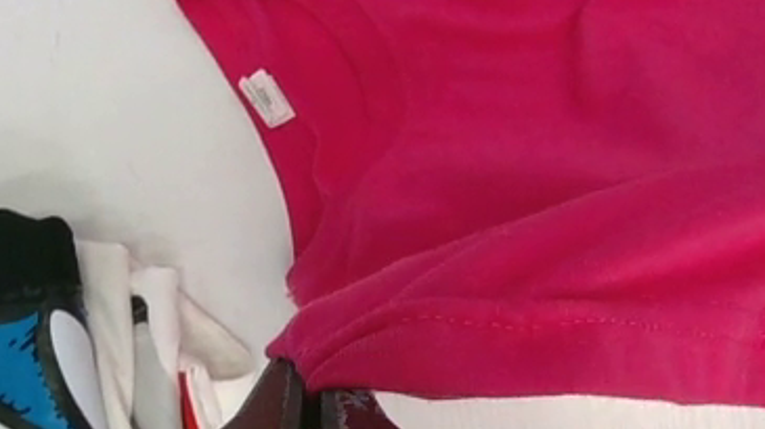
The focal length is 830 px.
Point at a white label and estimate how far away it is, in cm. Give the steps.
Location: (260, 88)
Opposite edges: (251, 76), (284, 121)
Size in pixels = √((284 - 251)² + (121 - 76)²) = 56 px
Physical size ≈ 3.1 cm
Depth = focal length × physical size / size in pixels = 830 × 3.1 / 56 = 45.9 cm
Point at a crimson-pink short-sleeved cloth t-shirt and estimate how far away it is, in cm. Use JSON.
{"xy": [596, 38], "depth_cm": 38.7}
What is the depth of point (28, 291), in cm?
38.7
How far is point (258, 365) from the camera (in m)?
0.430
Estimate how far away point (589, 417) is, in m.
0.393
